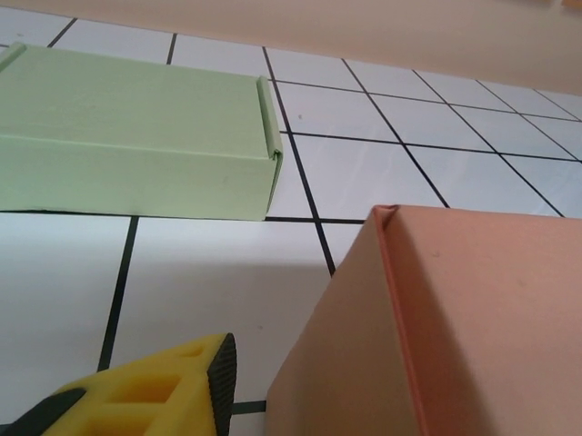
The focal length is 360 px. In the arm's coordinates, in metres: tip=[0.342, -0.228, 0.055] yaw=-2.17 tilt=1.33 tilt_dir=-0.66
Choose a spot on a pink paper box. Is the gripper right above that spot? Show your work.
Pink paper box: pixel (473, 318)
Going straight down, the gripper lands at: (278, 389)
Offset right in the picture ≈ 0.017 m
Offset up in the picture ≈ -0.018 m (measured parallel to the ground, though from here the point appears above the landing spot)
Picture right, in the arm's axes = (cos(yaw), sin(yaw)) = (cos(-2.17), sin(-2.17)) = (-0.564, -0.826)
Picture up, in the arm's axes = (-sin(yaw), cos(yaw)) = (0.826, -0.564)
Move = offset right * picture right + offset up * picture up = 0.017 * (-0.564, -0.826) + (-0.018) * (0.826, -0.564) = (-0.024, -0.004) m
Goal = tip + move = (0.342, -0.228) + (-0.024, -0.004) = (0.318, -0.232) m
Distance to move = sqrt((-0.024)^2 + (-0.004)^2) = 0.024 m
Lined up (within 0.02 m)? 0.024 >= 0.02, so no
